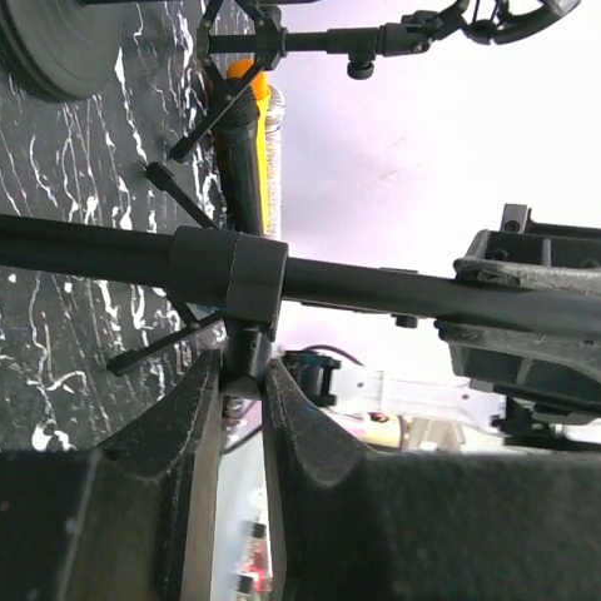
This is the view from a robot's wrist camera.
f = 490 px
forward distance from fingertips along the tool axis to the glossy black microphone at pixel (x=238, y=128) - 364 mm.
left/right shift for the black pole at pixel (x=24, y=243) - 65 mm left.
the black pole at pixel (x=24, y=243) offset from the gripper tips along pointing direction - 25 mm.
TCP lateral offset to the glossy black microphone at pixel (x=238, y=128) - 8 mm left.
